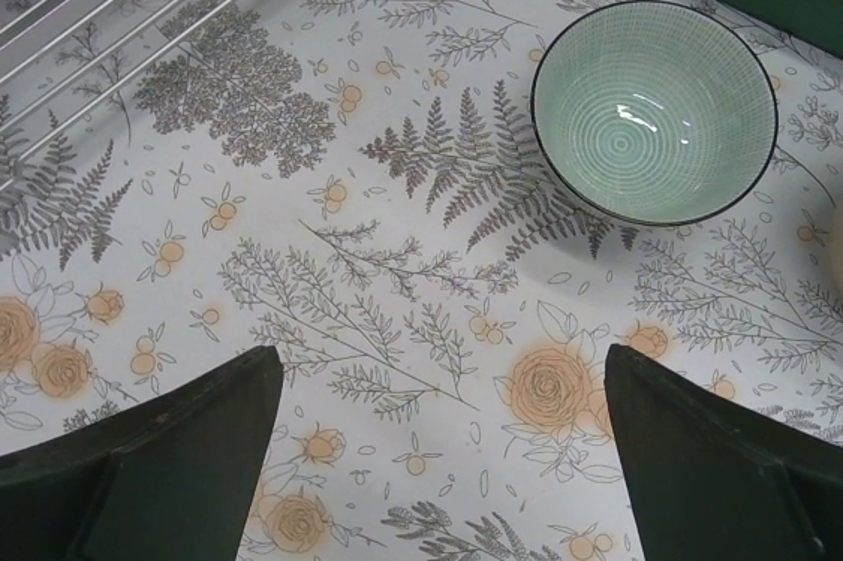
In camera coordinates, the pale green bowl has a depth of 0.31 m.
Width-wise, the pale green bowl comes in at 0.11 m.
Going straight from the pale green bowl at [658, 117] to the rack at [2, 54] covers 0.31 m.
